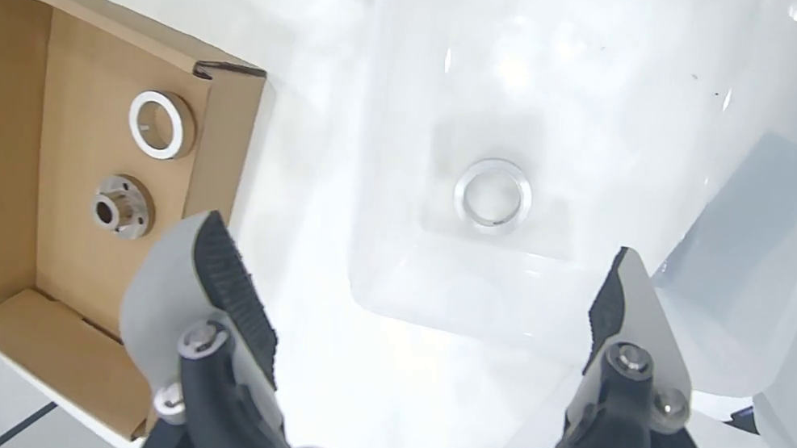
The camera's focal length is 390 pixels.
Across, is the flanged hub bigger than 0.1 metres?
no
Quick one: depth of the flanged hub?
The depth is 0.306 metres.
